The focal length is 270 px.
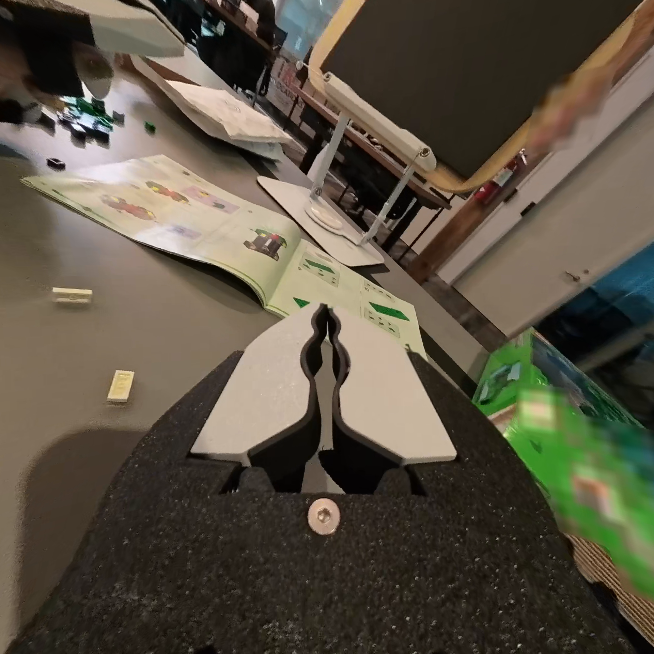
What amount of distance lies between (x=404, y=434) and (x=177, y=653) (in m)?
0.053

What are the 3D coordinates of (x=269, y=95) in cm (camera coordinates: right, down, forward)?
(-99.8, -405.4, 479.9)

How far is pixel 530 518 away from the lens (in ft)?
0.174

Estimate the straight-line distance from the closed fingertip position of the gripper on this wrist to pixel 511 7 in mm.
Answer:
443

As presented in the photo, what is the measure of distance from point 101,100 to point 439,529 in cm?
50.0

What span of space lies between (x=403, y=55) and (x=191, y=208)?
343mm

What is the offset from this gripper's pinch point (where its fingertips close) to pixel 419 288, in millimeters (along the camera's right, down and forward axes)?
(178, -65, 384)

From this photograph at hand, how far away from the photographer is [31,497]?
101 mm

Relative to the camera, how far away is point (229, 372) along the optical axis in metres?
0.086

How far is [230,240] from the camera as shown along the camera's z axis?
0.260m

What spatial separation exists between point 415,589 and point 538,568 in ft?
0.077

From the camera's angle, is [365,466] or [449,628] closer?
[449,628]

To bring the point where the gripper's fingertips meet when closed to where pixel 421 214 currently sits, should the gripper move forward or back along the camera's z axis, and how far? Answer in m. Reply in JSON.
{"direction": "forward", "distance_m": 3.547}

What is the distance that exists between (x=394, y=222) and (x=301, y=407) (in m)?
4.191

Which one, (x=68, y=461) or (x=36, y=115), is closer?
(x=68, y=461)

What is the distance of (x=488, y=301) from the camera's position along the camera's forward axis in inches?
134.77

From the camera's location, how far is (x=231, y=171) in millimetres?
418

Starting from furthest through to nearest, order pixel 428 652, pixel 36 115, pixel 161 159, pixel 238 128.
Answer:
pixel 238 128
pixel 161 159
pixel 36 115
pixel 428 652

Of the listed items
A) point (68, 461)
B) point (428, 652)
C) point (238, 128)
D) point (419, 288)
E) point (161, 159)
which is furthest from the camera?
point (419, 288)

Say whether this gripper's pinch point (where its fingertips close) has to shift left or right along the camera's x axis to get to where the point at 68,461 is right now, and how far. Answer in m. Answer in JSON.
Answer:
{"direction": "left", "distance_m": 0.106}

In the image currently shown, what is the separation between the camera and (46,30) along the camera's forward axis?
5.97 inches

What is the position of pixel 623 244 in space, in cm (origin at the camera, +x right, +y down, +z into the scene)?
(286.4, -79.8, 265.1)

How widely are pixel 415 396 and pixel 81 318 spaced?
181 mm

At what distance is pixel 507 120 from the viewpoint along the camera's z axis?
314 mm

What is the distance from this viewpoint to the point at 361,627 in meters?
0.038

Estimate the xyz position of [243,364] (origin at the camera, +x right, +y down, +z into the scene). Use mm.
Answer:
(-27, 12, 89)

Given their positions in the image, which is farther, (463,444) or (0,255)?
(0,255)
